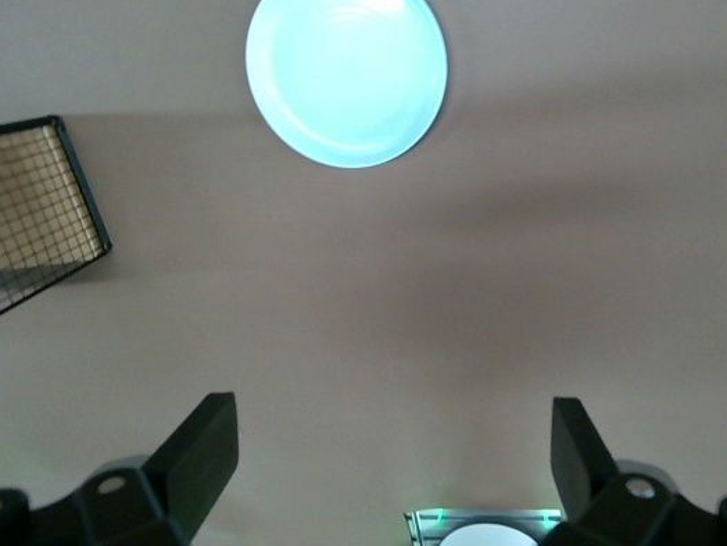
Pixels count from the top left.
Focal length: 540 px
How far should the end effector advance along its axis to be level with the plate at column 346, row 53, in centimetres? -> About 35.5 centimetres.
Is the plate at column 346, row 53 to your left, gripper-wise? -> yes
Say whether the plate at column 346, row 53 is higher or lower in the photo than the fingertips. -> Higher.
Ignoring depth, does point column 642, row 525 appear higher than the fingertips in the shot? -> No.
